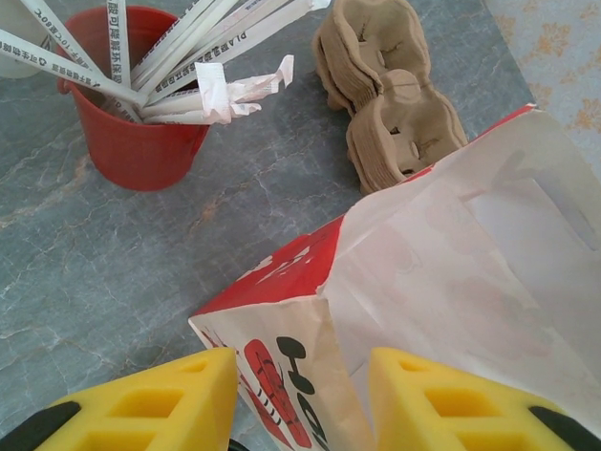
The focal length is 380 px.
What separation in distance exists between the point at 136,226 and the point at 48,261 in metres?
0.070

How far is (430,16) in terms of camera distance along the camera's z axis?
561 mm

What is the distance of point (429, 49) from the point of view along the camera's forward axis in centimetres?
53.8

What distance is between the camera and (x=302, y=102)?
426 millimetres

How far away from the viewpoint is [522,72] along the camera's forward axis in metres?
0.665

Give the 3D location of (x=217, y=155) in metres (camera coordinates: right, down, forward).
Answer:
(-0.082, -0.069, 0.369)

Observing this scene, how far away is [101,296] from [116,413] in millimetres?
268

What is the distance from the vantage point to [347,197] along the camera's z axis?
414mm

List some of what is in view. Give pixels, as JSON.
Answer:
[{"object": "bag", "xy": [456, 282]}]

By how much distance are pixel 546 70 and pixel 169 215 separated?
66.1 cm

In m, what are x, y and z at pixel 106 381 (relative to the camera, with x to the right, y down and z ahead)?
(-0.148, 0.119, 0.283)

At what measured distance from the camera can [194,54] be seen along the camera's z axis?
25.9 cm

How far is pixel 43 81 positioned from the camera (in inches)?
12.85

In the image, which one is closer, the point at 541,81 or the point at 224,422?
the point at 224,422

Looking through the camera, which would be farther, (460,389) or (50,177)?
(50,177)

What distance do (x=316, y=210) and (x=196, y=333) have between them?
169 mm

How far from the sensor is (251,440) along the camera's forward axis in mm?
310

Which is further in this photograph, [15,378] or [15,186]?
[15,186]
